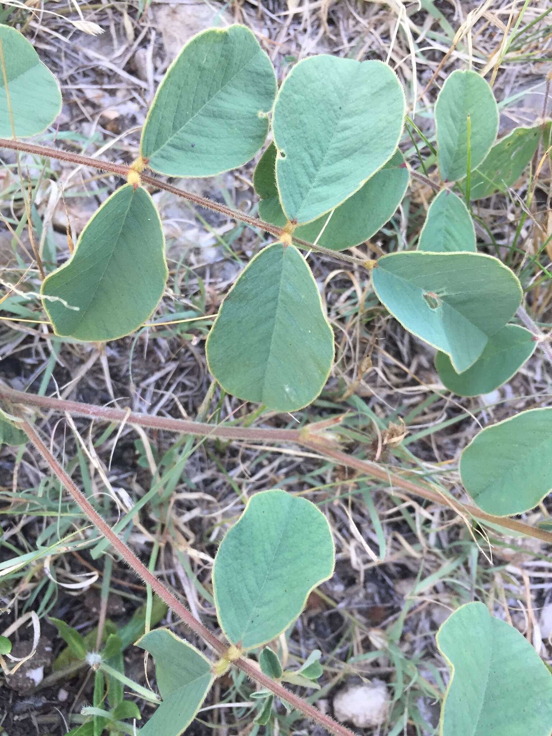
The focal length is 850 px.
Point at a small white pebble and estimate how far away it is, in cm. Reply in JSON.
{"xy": [363, 704], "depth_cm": 28.2}
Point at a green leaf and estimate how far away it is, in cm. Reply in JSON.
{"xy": [272, 332], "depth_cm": 22.0}
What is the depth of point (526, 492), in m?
0.235
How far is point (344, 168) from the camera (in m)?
0.213
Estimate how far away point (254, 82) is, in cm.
21.6
